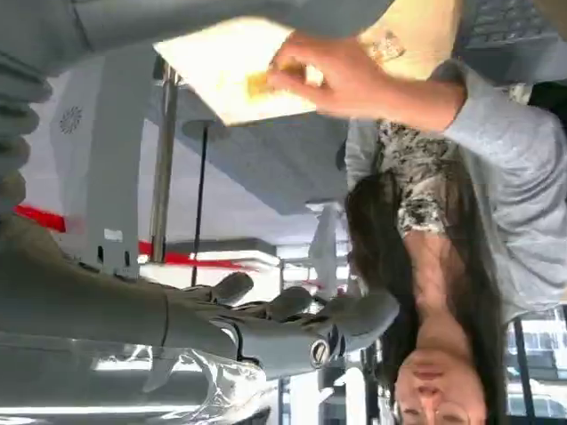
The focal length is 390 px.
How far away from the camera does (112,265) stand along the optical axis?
1.097 m

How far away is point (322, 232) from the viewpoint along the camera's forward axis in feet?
12.817

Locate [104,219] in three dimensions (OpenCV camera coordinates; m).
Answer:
(-0.515, 0.019, 1.101)

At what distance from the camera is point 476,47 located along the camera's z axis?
1.582ft

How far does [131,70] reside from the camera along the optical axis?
1269 millimetres

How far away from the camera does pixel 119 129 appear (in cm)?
119.9

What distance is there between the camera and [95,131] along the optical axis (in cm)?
111.5

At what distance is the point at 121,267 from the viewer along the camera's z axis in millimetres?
1127

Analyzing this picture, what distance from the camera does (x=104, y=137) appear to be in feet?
3.751

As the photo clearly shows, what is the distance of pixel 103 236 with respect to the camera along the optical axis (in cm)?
108.6
